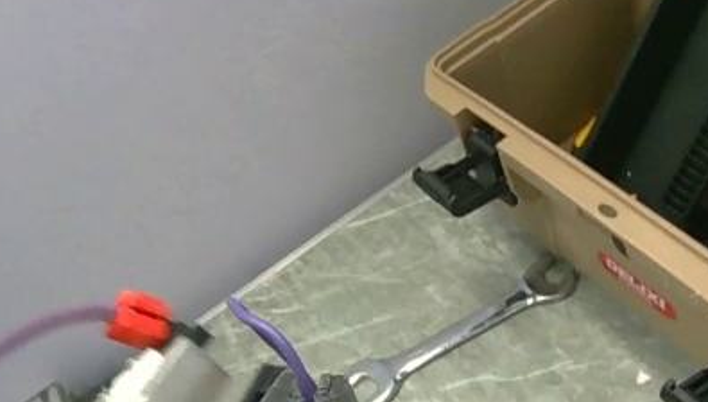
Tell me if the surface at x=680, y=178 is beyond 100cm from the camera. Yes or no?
no

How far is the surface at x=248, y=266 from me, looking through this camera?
about 83.1cm

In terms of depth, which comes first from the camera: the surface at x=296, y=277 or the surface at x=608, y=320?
the surface at x=608, y=320

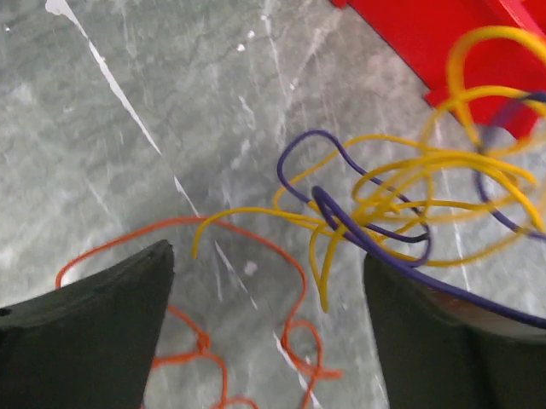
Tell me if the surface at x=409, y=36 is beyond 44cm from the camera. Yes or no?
no

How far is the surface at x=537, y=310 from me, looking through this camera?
about 25.3cm

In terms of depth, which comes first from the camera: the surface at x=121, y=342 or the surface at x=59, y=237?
the surface at x=121, y=342

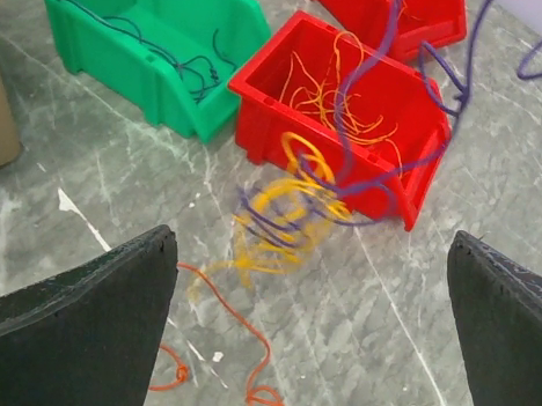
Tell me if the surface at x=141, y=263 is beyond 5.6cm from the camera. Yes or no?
yes

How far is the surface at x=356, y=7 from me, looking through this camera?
about 52.4cm

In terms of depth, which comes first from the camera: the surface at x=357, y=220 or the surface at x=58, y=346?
the surface at x=58, y=346

